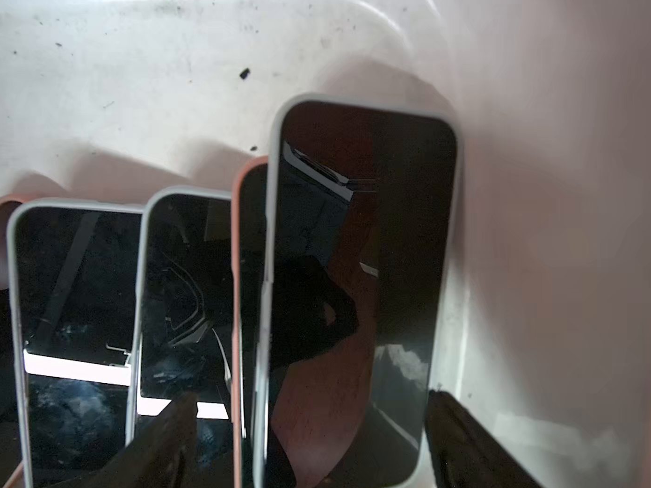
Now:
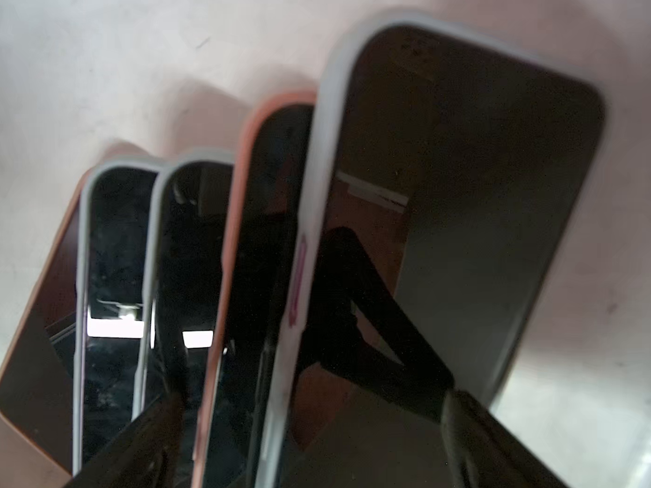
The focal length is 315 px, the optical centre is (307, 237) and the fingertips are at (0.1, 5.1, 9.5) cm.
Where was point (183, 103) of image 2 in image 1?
[91, 148]
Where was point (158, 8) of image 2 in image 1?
[71, 76]
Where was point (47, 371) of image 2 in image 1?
out of view
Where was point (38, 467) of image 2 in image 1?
out of view
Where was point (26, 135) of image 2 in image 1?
out of view
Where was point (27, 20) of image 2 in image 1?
out of view
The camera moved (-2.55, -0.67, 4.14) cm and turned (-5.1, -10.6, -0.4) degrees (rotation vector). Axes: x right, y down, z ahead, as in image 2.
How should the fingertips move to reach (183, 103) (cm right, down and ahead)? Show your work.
Match in image 1: (91, 148)
Lens distortion: small
Corrected for the turn = (91, 148) rotated by (5.1, 10.6, 0.4) degrees = (164, 126)
Parallax in y = 126 − 103 = 23 px
Pixels from centre = 126 − 237 = -111 px
Depth = (focal length × move down − pixels from centre × move ahead) / parallax = (315 × (-0.67) − (-111) × 4.14) / 23 = (-211.05 − (-459.54)) / 23 = 248.49 / 23 = 10.8 cm
Right of the camera ≈ -4.2 cm
Down from the camera ≈ -4.3 cm
Offset = (right, down, depth) − fingertips = (-4.2, -4.3, 10.8) − (0.1, 5.1, 9.5) = (-4.3, -9.4, 1.3) cm
Would closing now pinch that exact spot? no
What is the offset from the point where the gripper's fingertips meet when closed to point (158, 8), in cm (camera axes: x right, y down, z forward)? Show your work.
Match in image 1: (71, 76)
Lens distortion: small
Corrected for the turn = (71, 76) rotated by (5.1, 10.6, 0.4) degrees = (144, 58)
Parallax in y = 58 − 8 = 50 px
Pixels from centre = 58 − 237 = -179 px
Depth = (focal length × move down − pixels from centre × move ahead) / parallax = (315 × (-0.67) − (-179) × 4.14) / 50 = (-211.05 − (-741.06)) / 50 = 530.01 / 50 = 10.6 cm
Right of the camera ≈ -5.0 cm
Down from the camera ≈ -7.2 cm
Offset = (right, down, depth) − fingertips = (-5.0, -7.2, 10.6) − (0.1, 5.1, 9.5) = (-5.1, -12.3, 1.1) cm
Would closing now pinch that exact spot? no
